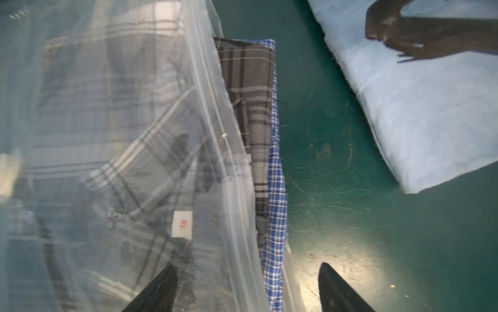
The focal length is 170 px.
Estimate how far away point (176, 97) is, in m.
0.142
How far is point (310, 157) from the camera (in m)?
0.167
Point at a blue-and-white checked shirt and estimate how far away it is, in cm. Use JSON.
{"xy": [277, 188], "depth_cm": 14.9}
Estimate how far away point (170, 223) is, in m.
0.136
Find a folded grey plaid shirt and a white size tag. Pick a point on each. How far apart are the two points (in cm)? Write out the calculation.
Folded grey plaid shirt: at (251, 89), depth ~ 14.2 cm
White size tag: at (182, 223), depth ~ 13.5 cm
Difference across the image ~ 11.4 cm
Depth difference = 14.2 - 13.5 = 0.7 cm
Distance = sqrt(difference across the image**2 + depth difference**2) = sqrt(11.4**2 + 0.7**2) = 11.4 cm
